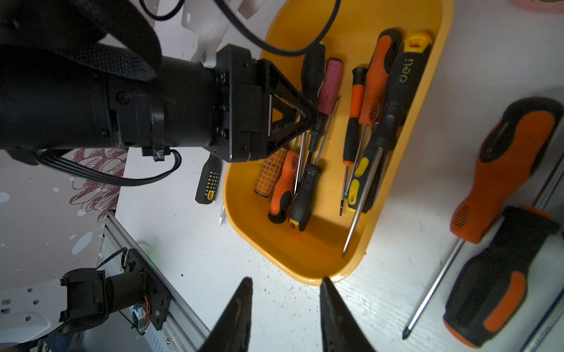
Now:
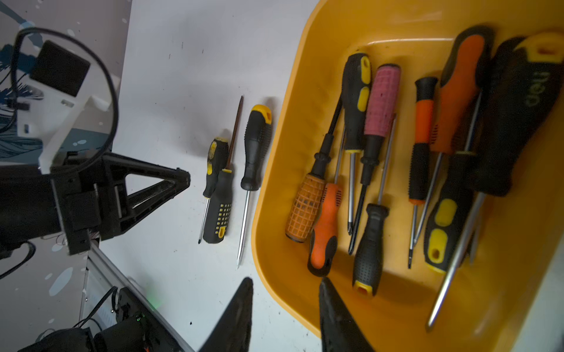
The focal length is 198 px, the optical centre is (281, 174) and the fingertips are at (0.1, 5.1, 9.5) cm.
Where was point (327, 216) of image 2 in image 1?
[285, 176]
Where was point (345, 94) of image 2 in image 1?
[307, 78]
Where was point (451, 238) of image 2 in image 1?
[361, 185]
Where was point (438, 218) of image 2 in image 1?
[356, 171]
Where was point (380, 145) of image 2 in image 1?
[324, 121]
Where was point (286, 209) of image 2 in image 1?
[256, 171]
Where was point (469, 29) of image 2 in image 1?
[384, 31]
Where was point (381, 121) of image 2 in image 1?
[327, 102]
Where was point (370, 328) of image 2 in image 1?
[297, 251]
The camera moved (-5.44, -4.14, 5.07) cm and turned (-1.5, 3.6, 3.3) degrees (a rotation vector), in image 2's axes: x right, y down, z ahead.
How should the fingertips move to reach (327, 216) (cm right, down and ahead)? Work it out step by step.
Same point in image 1: (285, 176)
Lens distortion: small
With the camera's turn undone = (285, 176) rotated by (1.5, -3.6, -3.3) degrees = (273, 171)
Disparity in x = 273 - 327 = -54 px
Pixels from centre = 273 - 281 = -8 px
Depth = (focal length * move right - pixels from centre * move ahead) / disparity = (198 * (-5.44) - (-8) * 5.07) / (-54) = (-1077.12 - (-40.56)) / (-54) = -1036.56 / (-54) = 19.2 cm
Right of the camera: about 4.5 cm
Down from the camera: about 3.8 cm
Offset = (right, down, depth) - fingertips = (4.5, 3.8, 19.2) - (0.1, 5.1, 9.5) = (4.4, -1.3, 9.7) cm
Between the fingers? no
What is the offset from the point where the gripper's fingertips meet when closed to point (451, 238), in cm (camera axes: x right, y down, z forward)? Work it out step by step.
Same point in image 1: (361, 185)
Lens distortion: small
With the camera's turn undone = (361, 185) rotated by (1.5, -3.6, -3.3) degrees = (347, 175)
Disparity in x = 347 - 451 = -104 px
Pixels from centre = 347 - 281 = 66 px
Depth = (focal length * move right - pixels from centre * move ahead) / disparity = (198 * (-5.44) - 66 * 5.07) / (-104) = (-1077.12 - 334.62) / (-104) = -1411.74 / (-104) = 13.6 cm
Right of the camera: about 11.7 cm
Down from the camera: about 4.1 cm
Offset = (right, down, depth) - fingertips = (11.7, 4.1, 13.6) - (0.1, 5.1, 9.5) = (11.6, -1.0, 4.1) cm
Between the fingers? no
